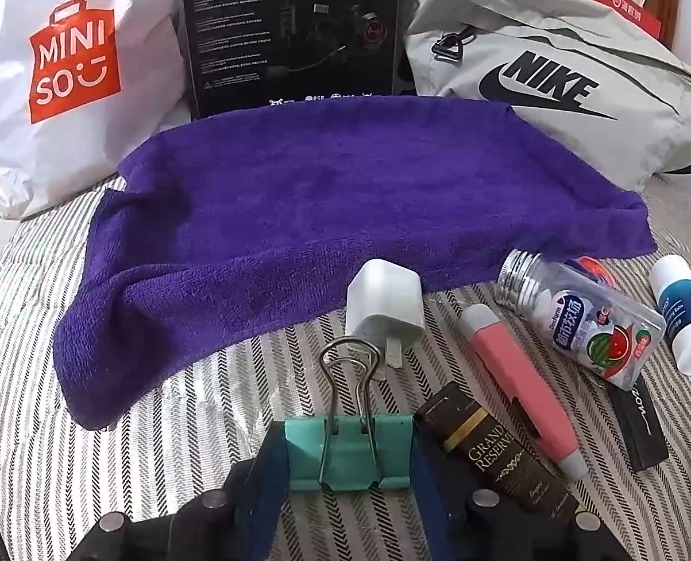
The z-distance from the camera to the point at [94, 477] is 101 mm.
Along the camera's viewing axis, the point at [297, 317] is 154 mm out.
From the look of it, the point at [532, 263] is 146 mm from the camera.
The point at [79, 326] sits 103 mm from the camera.
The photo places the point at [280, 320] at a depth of 151 mm.
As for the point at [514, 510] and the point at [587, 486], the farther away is the point at [587, 486].
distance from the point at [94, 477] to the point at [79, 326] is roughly 63 mm
